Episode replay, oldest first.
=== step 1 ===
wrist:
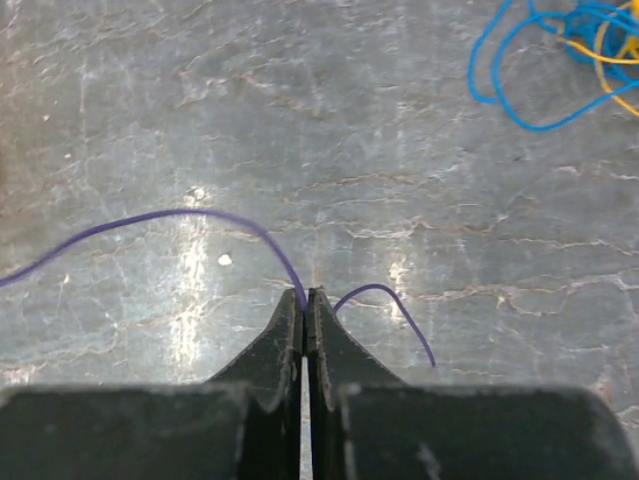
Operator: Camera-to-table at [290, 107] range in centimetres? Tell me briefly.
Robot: That's 25.6 centimetres.
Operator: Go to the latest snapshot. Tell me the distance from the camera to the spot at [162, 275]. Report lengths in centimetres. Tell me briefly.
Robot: Estimated at 26.5 centimetres.
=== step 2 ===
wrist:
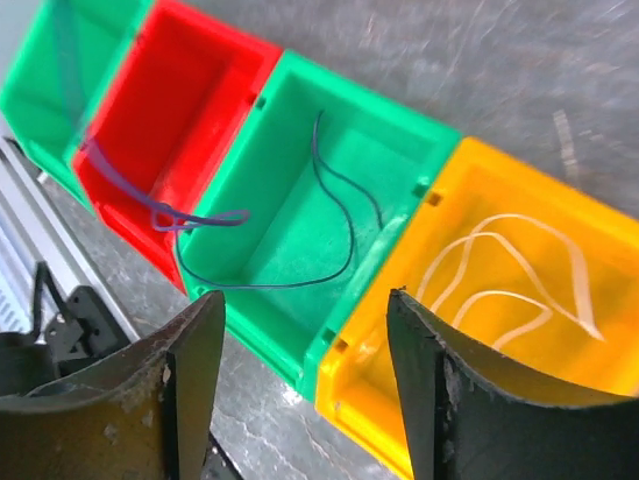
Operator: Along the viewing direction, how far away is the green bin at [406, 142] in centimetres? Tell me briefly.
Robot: 25.9 centimetres, roughly.
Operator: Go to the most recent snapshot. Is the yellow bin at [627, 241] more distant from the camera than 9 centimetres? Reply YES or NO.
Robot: YES
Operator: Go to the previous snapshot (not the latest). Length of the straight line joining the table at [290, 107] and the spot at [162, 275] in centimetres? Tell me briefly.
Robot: My estimate is 12.2 centimetres.
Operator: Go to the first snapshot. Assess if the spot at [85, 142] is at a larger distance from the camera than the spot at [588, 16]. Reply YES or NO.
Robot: YES
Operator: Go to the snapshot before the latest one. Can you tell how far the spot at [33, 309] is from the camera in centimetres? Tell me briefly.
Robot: About 27.2 centimetres.
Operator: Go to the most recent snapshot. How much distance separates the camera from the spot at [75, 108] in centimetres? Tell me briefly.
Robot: 42.7 centimetres from the camera.
